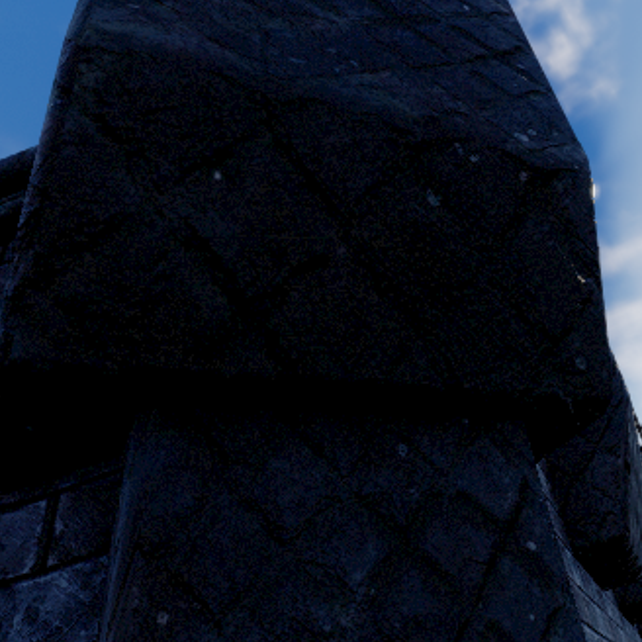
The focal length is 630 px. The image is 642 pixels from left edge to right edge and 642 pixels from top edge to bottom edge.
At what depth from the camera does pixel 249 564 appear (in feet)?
3.91

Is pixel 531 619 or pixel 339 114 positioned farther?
pixel 339 114

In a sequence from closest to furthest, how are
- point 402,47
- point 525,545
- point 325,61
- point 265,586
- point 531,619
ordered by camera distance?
point 265,586
point 531,619
point 525,545
point 325,61
point 402,47

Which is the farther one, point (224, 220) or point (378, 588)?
point (224, 220)

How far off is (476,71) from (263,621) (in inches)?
58.4

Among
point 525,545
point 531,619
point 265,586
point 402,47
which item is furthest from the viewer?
point 402,47

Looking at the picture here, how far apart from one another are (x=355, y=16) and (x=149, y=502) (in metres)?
1.31

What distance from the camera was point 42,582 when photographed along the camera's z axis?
1.40m

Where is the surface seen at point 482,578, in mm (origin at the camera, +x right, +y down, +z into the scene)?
(333, 501, 1296)

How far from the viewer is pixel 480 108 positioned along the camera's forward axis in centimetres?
164

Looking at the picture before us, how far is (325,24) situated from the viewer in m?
1.61

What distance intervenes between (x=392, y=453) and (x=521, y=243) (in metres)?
0.61

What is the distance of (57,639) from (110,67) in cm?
106

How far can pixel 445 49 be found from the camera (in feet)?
5.79

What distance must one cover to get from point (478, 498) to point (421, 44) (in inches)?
49.2

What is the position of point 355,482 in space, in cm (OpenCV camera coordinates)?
(8, 31, 133)

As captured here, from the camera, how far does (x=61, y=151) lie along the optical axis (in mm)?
1239

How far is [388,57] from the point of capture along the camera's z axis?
5.33 ft

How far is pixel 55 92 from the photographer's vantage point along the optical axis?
1285mm

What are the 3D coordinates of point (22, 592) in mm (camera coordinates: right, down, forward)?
(-539, 492, 1415)

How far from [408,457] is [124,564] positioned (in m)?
0.56

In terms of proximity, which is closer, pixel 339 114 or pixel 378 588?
pixel 378 588

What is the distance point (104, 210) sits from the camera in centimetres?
124
